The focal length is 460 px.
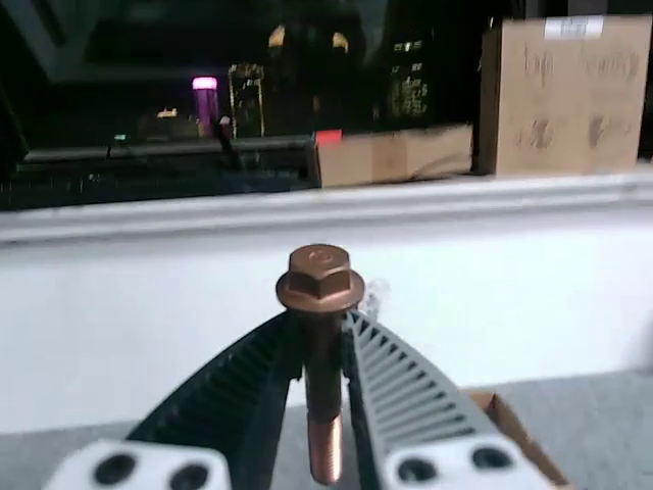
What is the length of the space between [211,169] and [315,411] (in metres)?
0.512

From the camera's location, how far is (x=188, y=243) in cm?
52.1

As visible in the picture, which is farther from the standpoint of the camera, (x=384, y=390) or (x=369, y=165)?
(x=369, y=165)

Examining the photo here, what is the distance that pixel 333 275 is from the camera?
0.329 ft

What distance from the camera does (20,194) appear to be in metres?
0.519

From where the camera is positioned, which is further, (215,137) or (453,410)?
(215,137)

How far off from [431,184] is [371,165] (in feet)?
0.233

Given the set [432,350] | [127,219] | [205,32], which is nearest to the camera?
[127,219]

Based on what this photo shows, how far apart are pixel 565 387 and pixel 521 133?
1.055 feet

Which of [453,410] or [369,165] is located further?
[369,165]

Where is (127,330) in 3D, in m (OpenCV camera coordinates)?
(-0.229, 0.097, 0.529)

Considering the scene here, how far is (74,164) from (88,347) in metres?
0.291

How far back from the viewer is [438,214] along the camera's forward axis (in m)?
0.553

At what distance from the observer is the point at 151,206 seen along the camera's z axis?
0.495 m

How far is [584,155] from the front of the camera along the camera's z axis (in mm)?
568

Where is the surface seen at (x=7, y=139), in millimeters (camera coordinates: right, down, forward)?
(-452, -150, 652)

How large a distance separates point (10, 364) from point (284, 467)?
0.332 metres

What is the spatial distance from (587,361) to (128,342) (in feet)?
1.924

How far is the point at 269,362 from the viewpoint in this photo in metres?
0.103

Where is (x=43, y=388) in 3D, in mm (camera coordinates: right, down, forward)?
(-325, 164, 529)

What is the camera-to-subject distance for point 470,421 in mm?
80

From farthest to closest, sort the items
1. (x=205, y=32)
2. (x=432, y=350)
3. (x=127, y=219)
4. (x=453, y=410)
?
(x=205, y=32)
(x=432, y=350)
(x=127, y=219)
(x=453, y=410)

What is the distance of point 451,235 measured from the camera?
1.843 feet
